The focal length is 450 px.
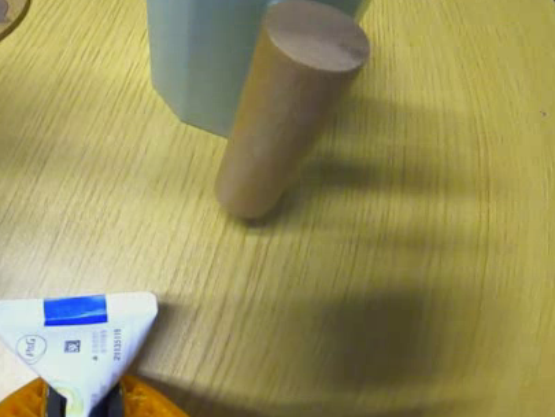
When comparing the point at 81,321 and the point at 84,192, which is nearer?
the point at 81,321

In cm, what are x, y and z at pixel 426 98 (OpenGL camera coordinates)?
(8.4, 6.1, -21.8)

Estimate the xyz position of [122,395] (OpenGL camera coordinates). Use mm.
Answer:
(-39, -62, -111)

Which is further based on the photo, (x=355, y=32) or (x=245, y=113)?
(x=245, y=113)

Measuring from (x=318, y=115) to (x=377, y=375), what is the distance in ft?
0.392

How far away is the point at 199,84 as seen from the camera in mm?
149

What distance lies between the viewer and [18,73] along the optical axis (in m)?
0.164

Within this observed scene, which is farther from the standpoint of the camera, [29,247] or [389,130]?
[389,130]

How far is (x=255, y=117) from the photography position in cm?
10.1

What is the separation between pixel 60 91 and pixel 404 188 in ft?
0.521

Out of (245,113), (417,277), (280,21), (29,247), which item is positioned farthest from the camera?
(417,277)

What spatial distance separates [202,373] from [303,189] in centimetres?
8.7

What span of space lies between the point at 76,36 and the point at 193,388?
0.182 metres

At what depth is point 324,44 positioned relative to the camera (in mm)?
79

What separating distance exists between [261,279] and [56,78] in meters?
0.130

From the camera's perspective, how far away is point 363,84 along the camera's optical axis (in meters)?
0.210

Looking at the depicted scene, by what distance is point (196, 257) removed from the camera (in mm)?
157

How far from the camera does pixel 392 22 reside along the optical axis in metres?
0.237

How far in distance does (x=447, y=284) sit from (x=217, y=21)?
148 millimetres

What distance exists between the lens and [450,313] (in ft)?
0.588

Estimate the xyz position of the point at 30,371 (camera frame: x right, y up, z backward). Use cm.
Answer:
(-8.0, -6.6, -12.6)

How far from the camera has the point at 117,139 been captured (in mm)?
165

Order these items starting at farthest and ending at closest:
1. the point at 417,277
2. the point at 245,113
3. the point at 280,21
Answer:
the point at 417,277
the point at 245,113
the point at 280,21
